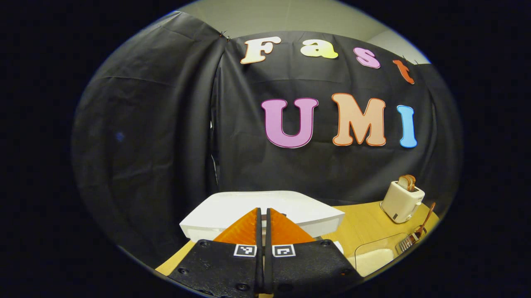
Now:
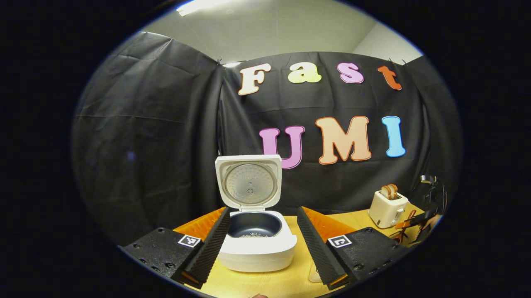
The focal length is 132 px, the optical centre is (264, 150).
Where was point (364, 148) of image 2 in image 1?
[380, 133]
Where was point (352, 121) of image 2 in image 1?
[369, 102]
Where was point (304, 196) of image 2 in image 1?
[311, 183]
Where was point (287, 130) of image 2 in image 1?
[297, 102]
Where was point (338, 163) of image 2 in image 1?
[352, 146]
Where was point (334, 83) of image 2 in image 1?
[351, 63]
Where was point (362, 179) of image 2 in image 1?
[375, 167]
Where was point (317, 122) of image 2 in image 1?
[334, 97]
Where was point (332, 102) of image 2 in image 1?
[348, 80]
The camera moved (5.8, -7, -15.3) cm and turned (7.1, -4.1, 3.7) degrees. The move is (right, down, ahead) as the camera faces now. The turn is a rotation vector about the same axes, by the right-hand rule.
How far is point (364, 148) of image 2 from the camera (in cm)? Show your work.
In image 1: (380, 133)
Lens distortion: too large to triangulate
Depth ~ 62.3 cm
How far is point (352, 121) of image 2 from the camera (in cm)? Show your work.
In image 1: (369, 102)
Lens distortion: too large to triangulate
Depth ~ 64.3 cm
